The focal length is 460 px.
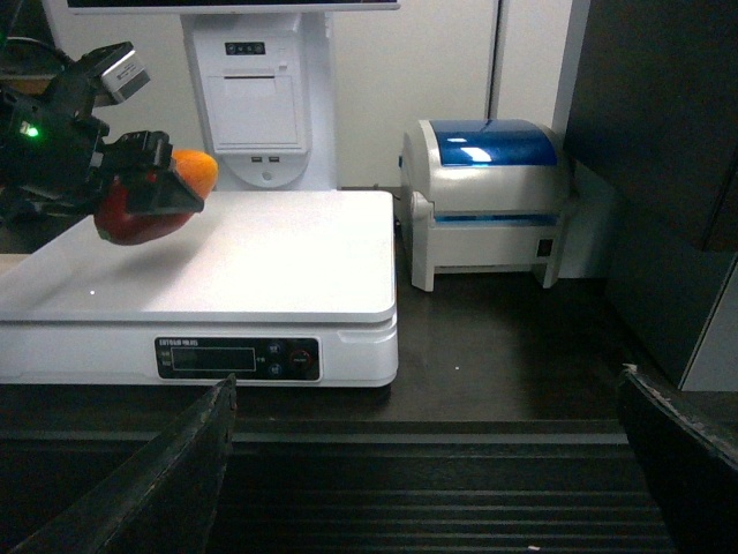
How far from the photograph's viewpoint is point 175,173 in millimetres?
330

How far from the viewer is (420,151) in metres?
0.52

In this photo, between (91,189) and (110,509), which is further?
(91,189)

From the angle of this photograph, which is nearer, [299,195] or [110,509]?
[110,509]

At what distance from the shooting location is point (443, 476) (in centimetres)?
43.3

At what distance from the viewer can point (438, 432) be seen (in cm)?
38.5

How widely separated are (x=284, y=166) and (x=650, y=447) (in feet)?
2.05

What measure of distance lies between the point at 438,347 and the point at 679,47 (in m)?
0.30

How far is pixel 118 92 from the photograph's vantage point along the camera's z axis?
33.6cm

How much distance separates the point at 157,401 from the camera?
15.61 inches

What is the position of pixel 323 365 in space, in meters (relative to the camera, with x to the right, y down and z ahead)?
(-0.042, 0.063, 0.373)

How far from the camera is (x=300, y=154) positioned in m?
0.62

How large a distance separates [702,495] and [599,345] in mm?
425

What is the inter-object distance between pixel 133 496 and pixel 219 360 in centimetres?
31.6

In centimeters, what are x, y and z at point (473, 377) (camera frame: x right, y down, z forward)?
(8.8, 8.3, 42.5)

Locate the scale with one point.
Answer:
(278, 271)

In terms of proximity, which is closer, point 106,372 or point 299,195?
point 106,372

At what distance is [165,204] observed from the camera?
1.098 ft
